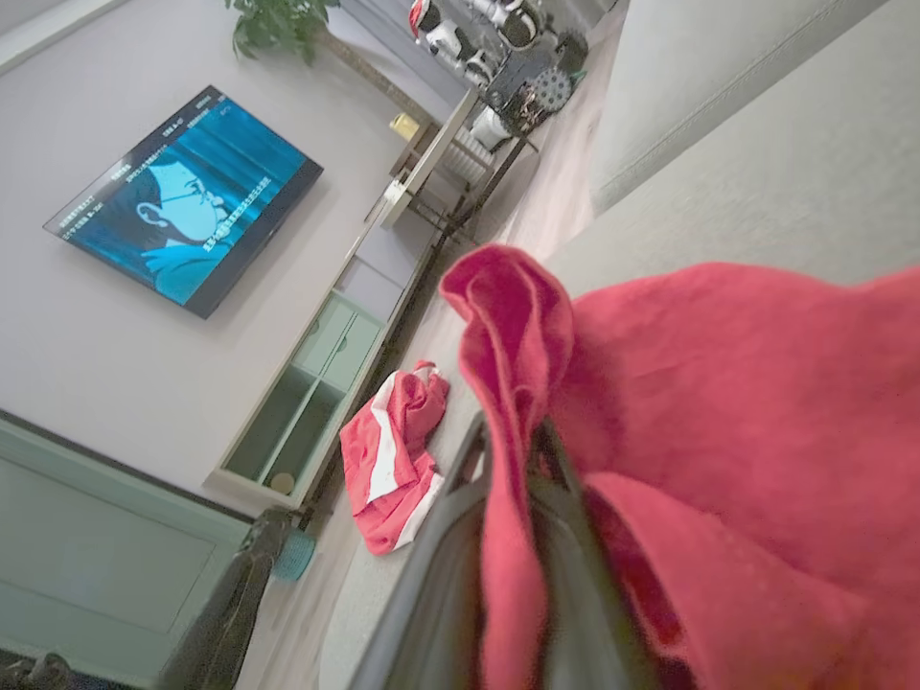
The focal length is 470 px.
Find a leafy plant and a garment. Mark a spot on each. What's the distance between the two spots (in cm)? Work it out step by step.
Leafy plant: at (264, 32), depth ≈ 277.7 cm
Garment: at (393, 480), depth ≈ 45.2 cm
Offset across the image ≈ 260.2 cm
Depth offset = 277.7 - 45.2 = 232.5 cm
Straight-line distance = sqrt(offset across the image^2 + depth offset^2) = sqrt(260.2^2 + 232.5^2) = 348.9 cm
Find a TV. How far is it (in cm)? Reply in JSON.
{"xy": [175, 217], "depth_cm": 224.1}
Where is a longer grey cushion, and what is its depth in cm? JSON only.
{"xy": [708, 51], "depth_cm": 50.5}
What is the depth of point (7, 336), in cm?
176.5
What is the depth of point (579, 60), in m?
2.68
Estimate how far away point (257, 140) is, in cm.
260.0
